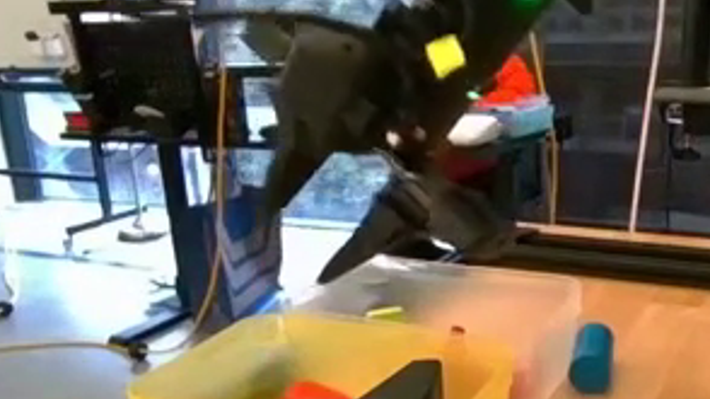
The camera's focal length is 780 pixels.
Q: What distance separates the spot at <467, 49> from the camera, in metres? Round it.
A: Looks like 0.40m.
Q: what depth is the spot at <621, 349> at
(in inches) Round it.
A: I'd estimate 23in.
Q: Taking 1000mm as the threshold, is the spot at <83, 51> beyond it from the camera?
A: Yes
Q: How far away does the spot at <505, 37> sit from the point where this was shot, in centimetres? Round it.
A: The depth is 40cm.
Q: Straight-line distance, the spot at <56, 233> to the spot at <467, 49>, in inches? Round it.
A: I'd say 174in.
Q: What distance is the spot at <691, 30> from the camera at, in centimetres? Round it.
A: Its depth is about 110cm.
